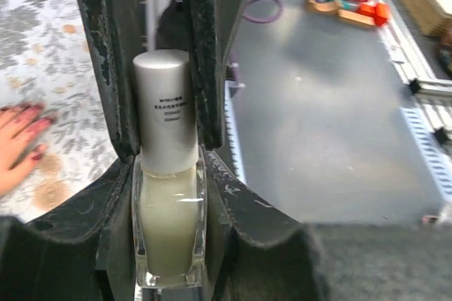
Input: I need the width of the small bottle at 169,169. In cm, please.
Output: 2
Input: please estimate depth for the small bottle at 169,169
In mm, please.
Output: 103
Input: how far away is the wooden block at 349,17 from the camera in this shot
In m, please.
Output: 0.81
